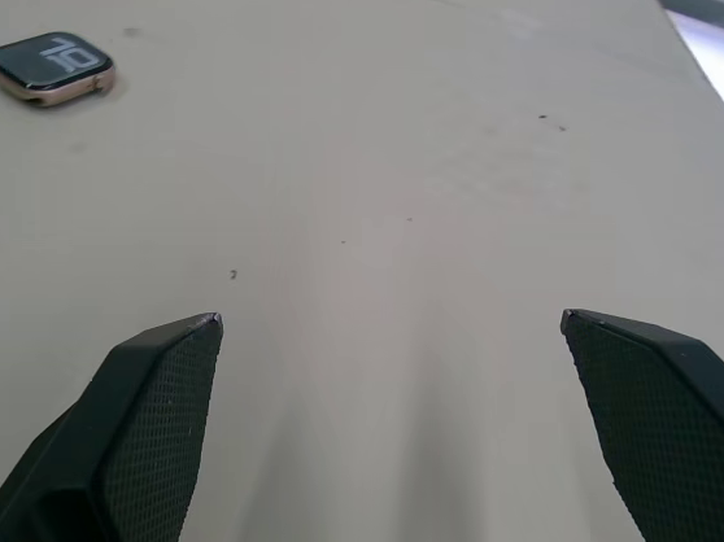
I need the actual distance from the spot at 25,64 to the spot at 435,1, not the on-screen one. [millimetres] 269mm
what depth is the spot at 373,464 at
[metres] 0.136m
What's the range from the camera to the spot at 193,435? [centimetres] 8.3cm
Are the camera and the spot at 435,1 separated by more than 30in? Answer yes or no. no
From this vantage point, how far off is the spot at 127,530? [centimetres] 5.9cm
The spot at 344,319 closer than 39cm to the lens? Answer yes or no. yes
